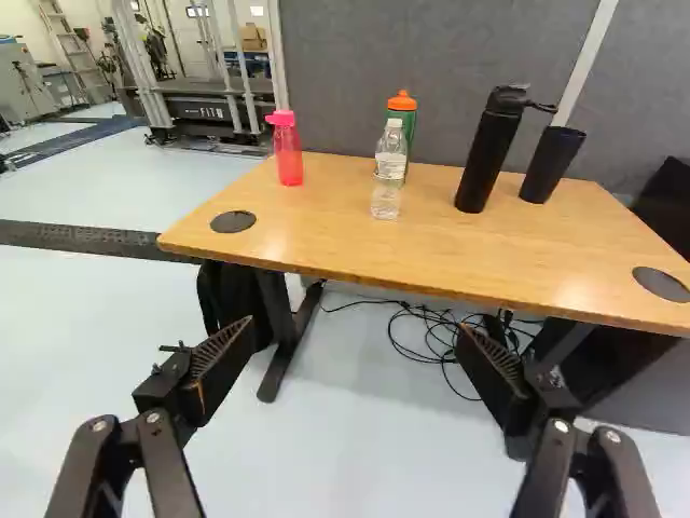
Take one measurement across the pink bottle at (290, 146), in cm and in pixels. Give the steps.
Physical size ≈ 6.9 cm
Edge pixels: (274, 151), (300, 144)
Apparent size = √((300 - 274)² + (151 - 144)²) = 27 px
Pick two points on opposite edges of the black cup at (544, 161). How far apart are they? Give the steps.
Physical size ≈ 7.9 cm
Edge pixels: (533, 156), (564, 171)
Apparent size = √((564 - 533)² + (171 - 156)²) = 34 px
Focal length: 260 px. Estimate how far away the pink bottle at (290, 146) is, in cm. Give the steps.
Distance from the camera = focal length × physical size / apparent size = 260 × 6.9 / 27 = 66.4 cm
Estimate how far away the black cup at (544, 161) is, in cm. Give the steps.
Distance from the camera = focal length × physical size / apparent size = 260 × 7.9 / 34 = 60.4 cm
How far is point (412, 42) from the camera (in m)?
0.71
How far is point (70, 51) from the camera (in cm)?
446.5
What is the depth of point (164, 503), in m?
0.07
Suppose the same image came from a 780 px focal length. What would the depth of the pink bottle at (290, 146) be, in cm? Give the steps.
Distance from the camera = focal length × physical size / apparent size = 780 × 6.9 / 27 = 199.3 cm
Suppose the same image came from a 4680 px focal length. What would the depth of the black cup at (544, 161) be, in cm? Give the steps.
Distance from the camera = focal length × physical size / apparent size = 4680 × 7.9 / 34 = 1087.4 cm
